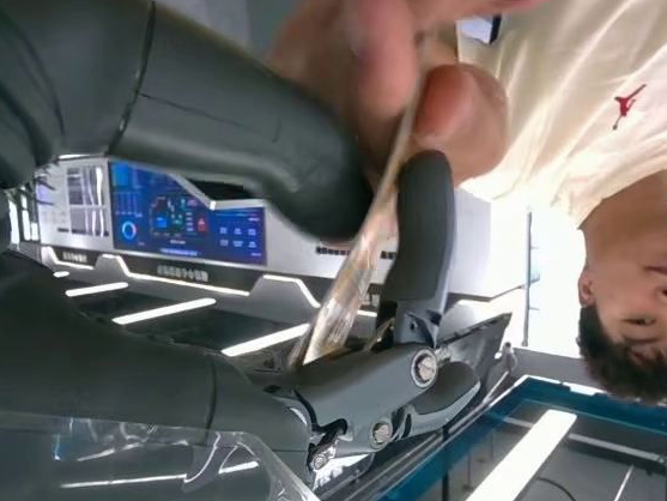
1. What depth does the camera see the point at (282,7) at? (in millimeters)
1112 mm.
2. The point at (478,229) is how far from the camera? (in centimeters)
542.4 cm.
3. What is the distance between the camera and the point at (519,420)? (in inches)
157.2 in.
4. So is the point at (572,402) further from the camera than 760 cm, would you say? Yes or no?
No.
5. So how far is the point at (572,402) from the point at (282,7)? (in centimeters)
382.7 cm.
